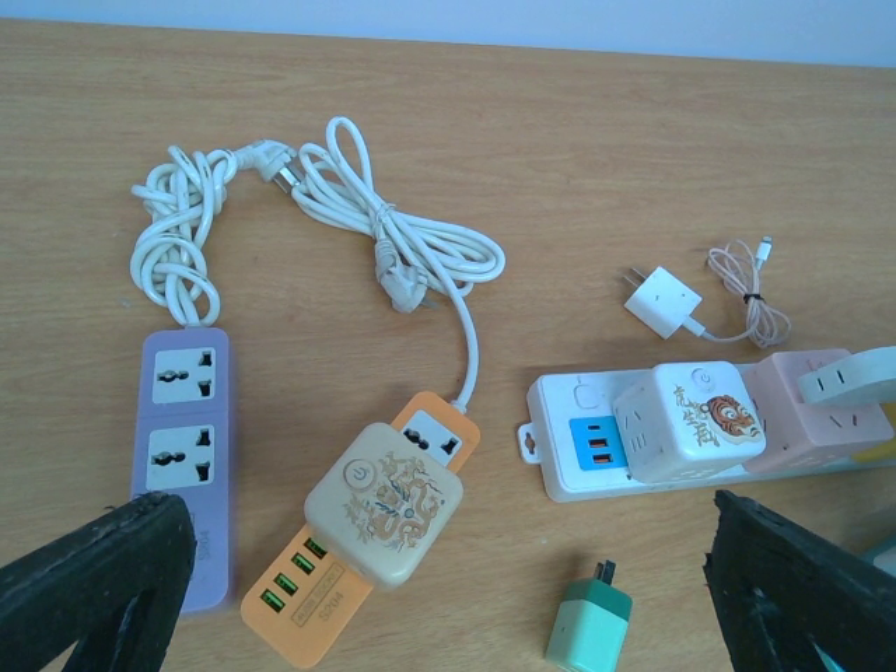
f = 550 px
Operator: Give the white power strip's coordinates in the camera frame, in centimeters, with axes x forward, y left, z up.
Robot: (35.5, -7.7, -4.3)
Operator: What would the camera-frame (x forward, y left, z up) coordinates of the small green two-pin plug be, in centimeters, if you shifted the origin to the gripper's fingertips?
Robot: (18.9, -7.9, -11.2)
